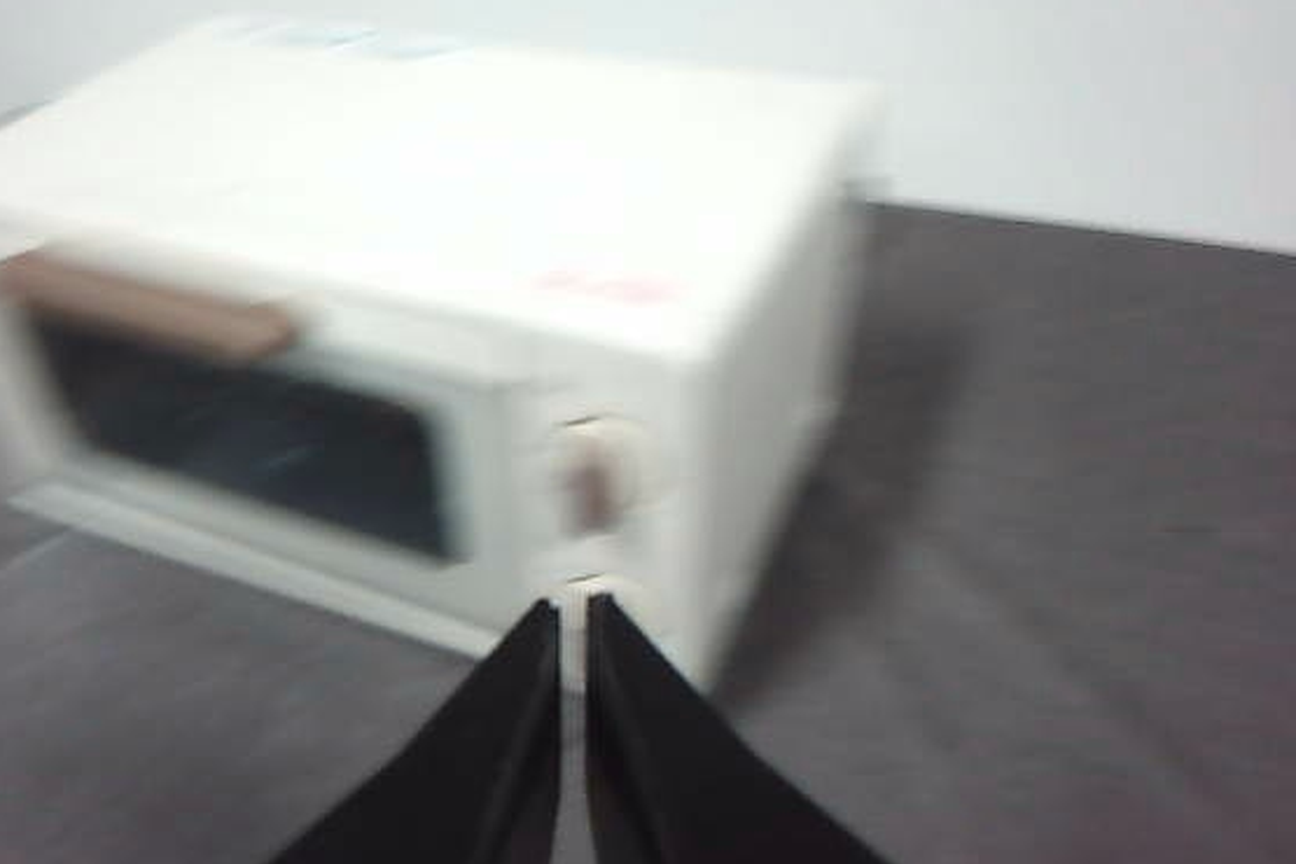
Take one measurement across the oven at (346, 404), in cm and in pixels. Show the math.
True span ~ 28.2 cm
Edge pixels: (321, 605), (394, 38)
Span in pixels = sqrt((394 - 321)**2 + (605 - 38)**2) = 572 px
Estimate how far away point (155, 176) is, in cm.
43.3
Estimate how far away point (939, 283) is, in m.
0.70
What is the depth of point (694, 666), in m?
0.40
